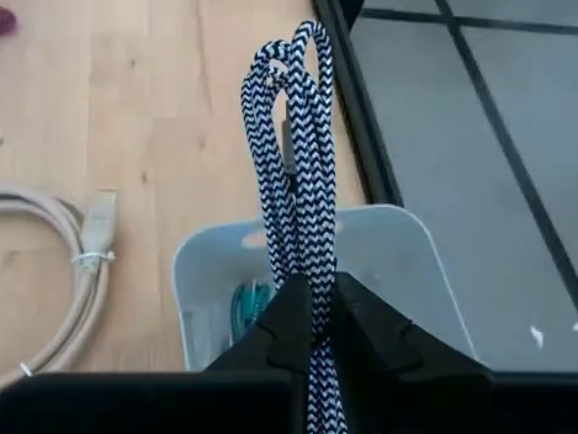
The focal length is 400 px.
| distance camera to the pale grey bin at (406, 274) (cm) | 23.6 |
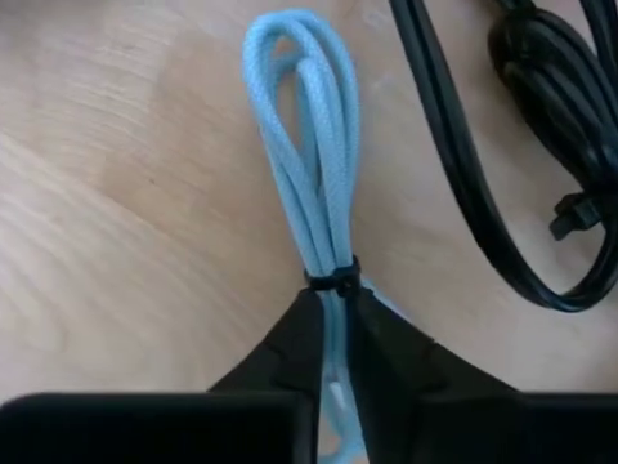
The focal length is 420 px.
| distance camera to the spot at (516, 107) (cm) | 10.4 |
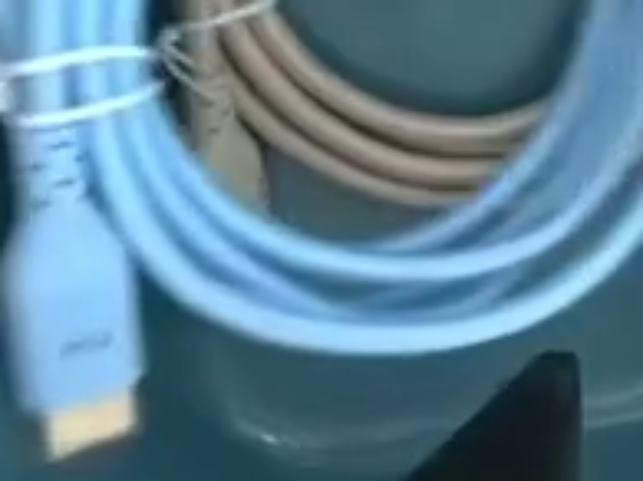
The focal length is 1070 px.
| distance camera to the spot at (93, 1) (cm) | 21.6 |
